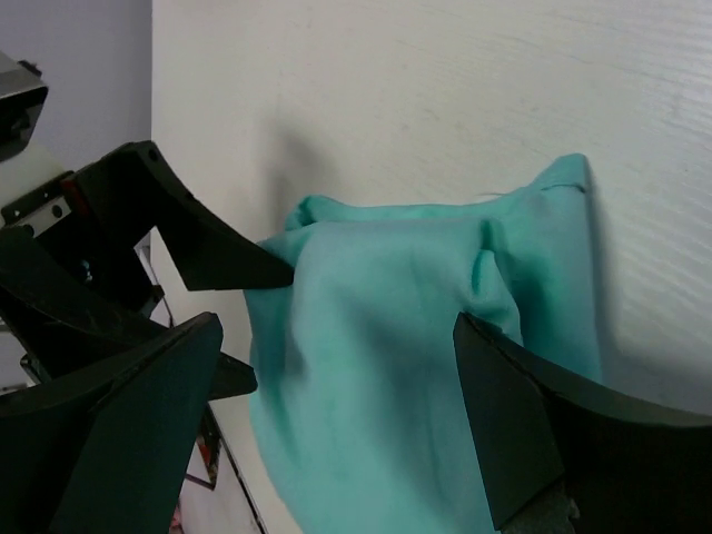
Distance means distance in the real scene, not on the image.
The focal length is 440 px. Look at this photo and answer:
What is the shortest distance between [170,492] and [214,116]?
37.4cm

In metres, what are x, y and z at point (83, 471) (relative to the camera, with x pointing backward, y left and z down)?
(-0.074, 0.047, 0.034)

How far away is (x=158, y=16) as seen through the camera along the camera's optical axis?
1.703 ft

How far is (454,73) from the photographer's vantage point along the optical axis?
0.179 m

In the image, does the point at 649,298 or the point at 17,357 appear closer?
the point at 649,298

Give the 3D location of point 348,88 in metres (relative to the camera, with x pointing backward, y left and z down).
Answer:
(-0.237, 0.004, -0.101)

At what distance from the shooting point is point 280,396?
10.40 inches

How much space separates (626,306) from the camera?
136 mm

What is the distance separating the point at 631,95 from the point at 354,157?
0.141 metres

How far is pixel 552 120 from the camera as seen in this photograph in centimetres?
14.8

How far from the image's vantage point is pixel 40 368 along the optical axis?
0.181m

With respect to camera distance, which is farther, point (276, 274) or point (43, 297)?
point (276, 274)

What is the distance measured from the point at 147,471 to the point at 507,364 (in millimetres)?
85

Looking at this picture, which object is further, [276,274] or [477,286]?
[276,274]

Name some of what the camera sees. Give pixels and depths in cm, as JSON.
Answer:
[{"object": "shirt", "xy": [412, 335], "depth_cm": 18.2}, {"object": "white table", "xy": [445, 89], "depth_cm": 18.4}]

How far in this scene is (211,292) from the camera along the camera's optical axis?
0.480 m

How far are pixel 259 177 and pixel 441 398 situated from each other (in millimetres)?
237

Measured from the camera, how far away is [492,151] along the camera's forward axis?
6.65 inches
